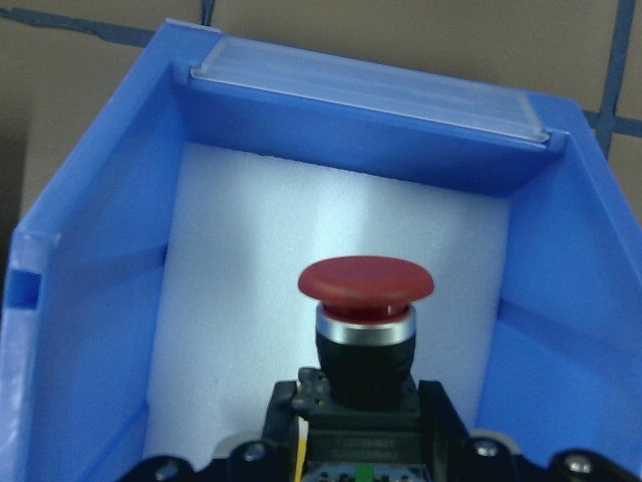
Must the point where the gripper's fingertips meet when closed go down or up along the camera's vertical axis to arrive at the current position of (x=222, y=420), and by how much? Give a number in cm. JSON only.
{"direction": "down", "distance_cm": 3.5}

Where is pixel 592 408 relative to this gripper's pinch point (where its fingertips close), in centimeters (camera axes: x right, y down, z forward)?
(8.5, 0.3, 0.7)

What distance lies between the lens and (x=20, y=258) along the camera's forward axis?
0.418 feet

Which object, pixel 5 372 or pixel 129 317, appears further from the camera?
pixel 129 317

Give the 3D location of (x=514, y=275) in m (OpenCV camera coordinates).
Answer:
(0.096, 0.017, 0.235)

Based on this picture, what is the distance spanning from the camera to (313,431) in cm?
12.4

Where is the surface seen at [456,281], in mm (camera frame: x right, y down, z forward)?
(70, 21, 245)

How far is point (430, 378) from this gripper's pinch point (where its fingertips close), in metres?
0.099

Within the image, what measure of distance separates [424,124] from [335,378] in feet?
0.389

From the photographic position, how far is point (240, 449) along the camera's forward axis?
0.361 feet

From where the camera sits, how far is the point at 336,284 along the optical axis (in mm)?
141

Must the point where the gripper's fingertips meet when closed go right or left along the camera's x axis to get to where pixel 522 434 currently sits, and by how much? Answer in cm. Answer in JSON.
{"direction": "right", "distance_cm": 7.6}

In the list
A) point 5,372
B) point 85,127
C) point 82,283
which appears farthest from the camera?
point 85,127

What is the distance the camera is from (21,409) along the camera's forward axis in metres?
0.129

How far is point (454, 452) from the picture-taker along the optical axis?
112 millimetres

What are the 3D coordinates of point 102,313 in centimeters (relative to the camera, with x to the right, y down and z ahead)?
(-8.0, 2.6, 16.9)

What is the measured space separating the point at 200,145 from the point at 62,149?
0.088 meters

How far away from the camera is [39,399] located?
0.439 ft

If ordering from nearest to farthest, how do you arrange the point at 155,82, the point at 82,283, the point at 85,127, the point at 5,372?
1. the point at 5,372
2. the point at 82,283
3. the point at 155,82
4. the point at 85,127

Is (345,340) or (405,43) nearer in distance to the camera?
(345,340)

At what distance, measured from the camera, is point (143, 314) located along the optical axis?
0.705 feet

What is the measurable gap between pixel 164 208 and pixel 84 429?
0.321 feet

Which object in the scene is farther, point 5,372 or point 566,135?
point 566,135

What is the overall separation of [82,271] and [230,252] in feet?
0.310

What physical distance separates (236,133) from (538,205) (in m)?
0.148

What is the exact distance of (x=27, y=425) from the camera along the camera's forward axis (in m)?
0.130

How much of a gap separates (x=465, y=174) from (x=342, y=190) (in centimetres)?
6.2
